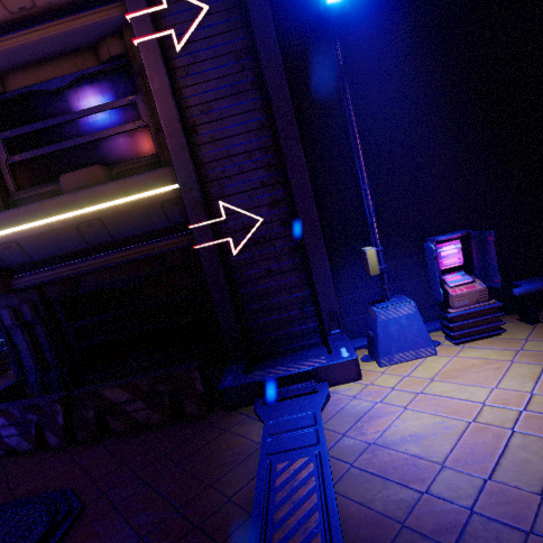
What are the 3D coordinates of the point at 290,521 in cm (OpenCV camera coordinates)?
(19, 246, 334)

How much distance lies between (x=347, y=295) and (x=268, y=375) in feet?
8.69

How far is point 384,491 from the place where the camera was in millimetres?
3470

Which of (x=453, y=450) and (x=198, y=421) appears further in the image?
(x=198, y=421)

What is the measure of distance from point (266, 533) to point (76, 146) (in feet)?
29.7

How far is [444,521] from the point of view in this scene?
2.96 m

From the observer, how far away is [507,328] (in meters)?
6.56

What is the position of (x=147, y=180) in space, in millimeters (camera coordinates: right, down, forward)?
(-2564, -1869, 7780)

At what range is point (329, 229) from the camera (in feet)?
25.0

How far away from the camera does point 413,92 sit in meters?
7.23

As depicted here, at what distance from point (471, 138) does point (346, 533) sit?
7.35 meters

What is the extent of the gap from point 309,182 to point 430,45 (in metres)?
3.48

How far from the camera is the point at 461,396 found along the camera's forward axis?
476 centimetres

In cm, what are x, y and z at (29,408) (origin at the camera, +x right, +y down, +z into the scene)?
(-450, 259, 673)

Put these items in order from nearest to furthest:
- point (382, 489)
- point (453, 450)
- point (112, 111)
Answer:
1. point (382, 489)
2. point (453, 450)
3. point (112, 111)

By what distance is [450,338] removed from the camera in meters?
6.50

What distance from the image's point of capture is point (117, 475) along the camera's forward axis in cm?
512

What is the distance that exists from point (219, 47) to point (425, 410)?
23.8 ft

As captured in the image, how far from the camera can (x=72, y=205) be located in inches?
310

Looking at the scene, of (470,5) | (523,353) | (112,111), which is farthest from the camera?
(112,111)

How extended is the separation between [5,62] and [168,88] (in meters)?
4.13

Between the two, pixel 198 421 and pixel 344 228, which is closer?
pixel 198 421
